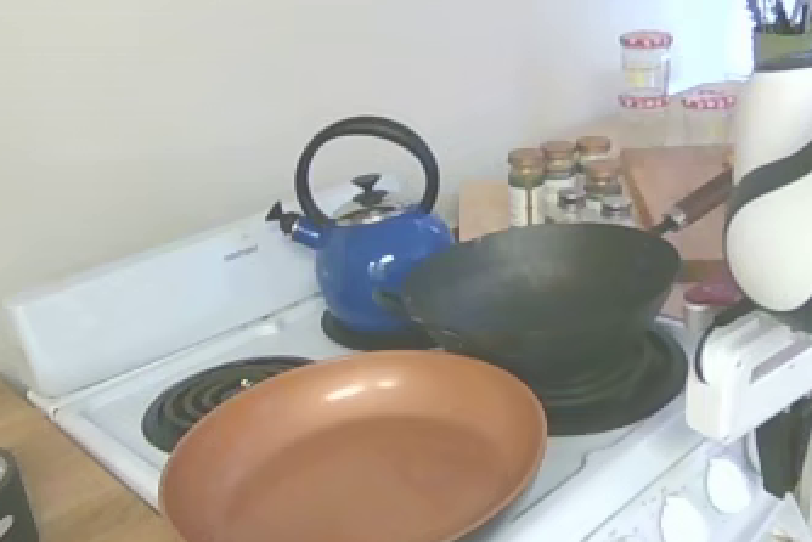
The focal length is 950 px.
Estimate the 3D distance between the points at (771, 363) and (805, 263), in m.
0.187
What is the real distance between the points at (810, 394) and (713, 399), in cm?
12.3
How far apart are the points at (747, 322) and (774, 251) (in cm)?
15.5
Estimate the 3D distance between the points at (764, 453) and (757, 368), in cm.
11.6
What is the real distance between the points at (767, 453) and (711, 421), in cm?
11.5
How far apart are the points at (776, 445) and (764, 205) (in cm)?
28.0
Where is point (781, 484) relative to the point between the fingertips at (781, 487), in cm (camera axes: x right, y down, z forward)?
-0.5, -0.6, -1.6
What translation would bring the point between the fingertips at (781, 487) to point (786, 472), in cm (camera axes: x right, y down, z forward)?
-0.5, -1.7, -2.4
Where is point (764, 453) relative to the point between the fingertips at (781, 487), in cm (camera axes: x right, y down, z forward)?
-2.0, -3.1, -1.8
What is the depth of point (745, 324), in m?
0.664
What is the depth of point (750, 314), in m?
0.666
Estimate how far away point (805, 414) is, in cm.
73.5
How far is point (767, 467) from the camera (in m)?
0.755
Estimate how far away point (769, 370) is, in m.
0.674
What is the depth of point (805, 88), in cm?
59.8
